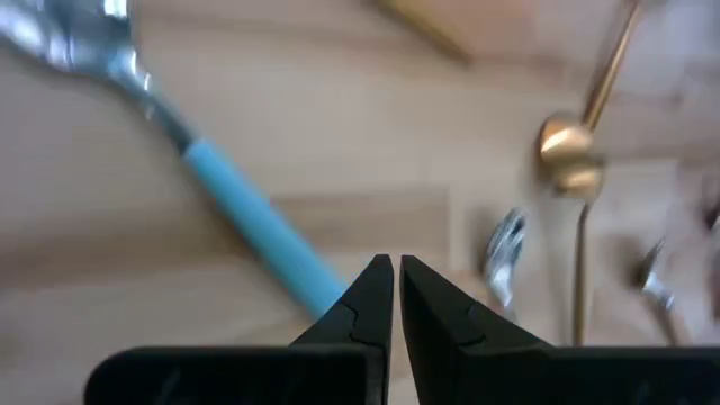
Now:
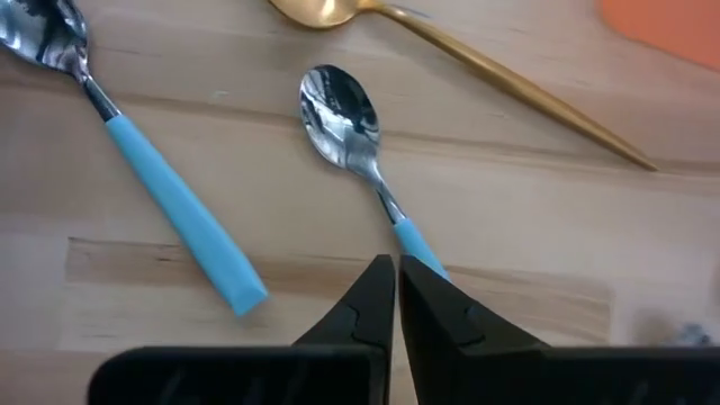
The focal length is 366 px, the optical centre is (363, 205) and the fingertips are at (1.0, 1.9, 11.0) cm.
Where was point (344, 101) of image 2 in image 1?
out of view
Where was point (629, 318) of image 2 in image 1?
[463, 221]
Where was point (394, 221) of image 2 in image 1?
[184, 151]
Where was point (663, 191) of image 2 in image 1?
[479, 86]
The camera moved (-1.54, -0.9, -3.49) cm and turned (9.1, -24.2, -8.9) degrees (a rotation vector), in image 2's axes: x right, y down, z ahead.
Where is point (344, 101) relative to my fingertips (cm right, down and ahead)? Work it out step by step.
Same point in image 1: out of view, so can't triangulate
Depth ≈ 14.6 cm
Right of the camera = (x - centre x) × depth / focal length = (344 - 363) × 14.6 / 366 = -0.8 cm
Down from the camera = (y - centre y) × depth / focal length = (101 - 205) × 14.6 / 366 = -4.1 cm
From the fingertips = (right, down, depth) - fingertips = (-0.8, -4.1, 14.6) - (1.0, 1.9, 11.0) = (-1.8, -6.0, 3.6) cm
If I closed now, would that point be between the fingertips? no
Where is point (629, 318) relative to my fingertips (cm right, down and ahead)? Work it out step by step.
Same point in image 1: (463, 221)
Lens distortion: small, but there's too little parallax to triangulate reliably
Depth ≈ 17.5 cm
Right of the camera ≈ 12.9 cm
Down from the camera ≈ 5.5 cm
From the fingertips = (right, down, depth) - fingertips = (12.9, 5.5, 17.5) - (1.0, 1.9, 11.0) = (11.9, 3.6, 6.5) cm
If I closed now, would that point be between the fingertips? no
